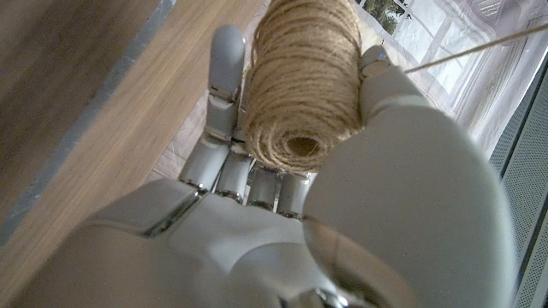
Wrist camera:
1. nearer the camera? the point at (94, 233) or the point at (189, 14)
the point at (94, 233)
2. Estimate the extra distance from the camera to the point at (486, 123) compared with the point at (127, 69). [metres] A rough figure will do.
0.44 meters
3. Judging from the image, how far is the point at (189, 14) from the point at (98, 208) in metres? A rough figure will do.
0.28 meters
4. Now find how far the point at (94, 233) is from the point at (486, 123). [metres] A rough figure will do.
0.94 meters
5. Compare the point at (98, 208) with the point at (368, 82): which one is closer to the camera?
the point at (368, 82)
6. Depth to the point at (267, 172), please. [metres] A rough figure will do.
0.13 meters
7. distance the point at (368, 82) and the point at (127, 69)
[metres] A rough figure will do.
0.21 meters
